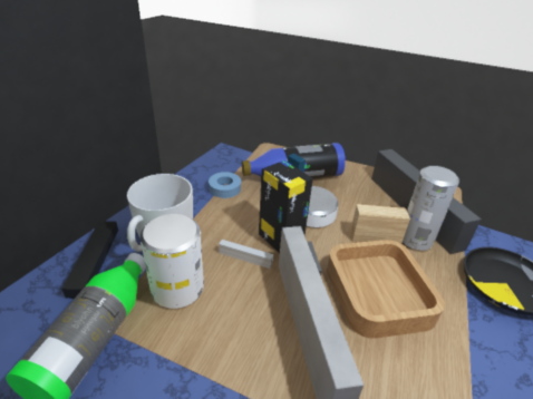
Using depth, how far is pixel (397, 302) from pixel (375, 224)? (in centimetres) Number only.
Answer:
13
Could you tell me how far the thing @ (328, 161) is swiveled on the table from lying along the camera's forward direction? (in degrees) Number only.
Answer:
74
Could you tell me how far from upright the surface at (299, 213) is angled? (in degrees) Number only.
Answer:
0
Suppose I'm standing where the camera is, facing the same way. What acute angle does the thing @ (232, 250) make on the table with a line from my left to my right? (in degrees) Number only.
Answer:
19
